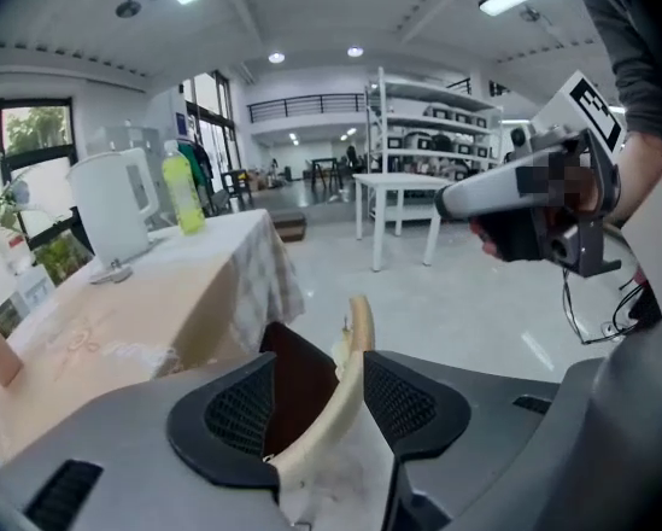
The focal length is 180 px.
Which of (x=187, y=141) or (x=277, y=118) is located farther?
(x=277, y=118)

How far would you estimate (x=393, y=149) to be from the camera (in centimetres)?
192.6

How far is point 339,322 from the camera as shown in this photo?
3.686 feet

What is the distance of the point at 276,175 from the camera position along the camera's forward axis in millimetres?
4985

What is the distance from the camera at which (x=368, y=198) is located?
9.208ft

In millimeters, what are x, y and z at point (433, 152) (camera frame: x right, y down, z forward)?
(1293, -1395, 1918)

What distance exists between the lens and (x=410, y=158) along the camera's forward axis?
2.592 metres

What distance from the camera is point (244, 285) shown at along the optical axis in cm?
26.8

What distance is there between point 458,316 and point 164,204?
10.813 feet

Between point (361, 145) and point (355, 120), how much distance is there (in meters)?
0.771

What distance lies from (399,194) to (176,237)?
7.059ft

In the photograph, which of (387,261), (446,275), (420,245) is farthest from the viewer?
(420,245)

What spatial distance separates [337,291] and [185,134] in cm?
394.4

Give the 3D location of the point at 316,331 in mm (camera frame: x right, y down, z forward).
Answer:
(-85, 402, 1074)

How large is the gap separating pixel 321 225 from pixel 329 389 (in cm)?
252.7

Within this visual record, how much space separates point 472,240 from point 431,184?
1.269 meters

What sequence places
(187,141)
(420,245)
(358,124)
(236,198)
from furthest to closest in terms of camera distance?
(358,124) > (236,198) > (187,141) > (420,245)

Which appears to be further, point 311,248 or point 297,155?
point 297,155

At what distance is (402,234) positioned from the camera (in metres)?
2.215

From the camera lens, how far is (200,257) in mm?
240

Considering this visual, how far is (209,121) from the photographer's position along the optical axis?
11.326 ft

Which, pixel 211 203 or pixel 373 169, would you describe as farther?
pixel 211 203

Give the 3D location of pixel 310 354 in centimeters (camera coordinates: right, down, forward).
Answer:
(-5.5, 25.0, 48.2)
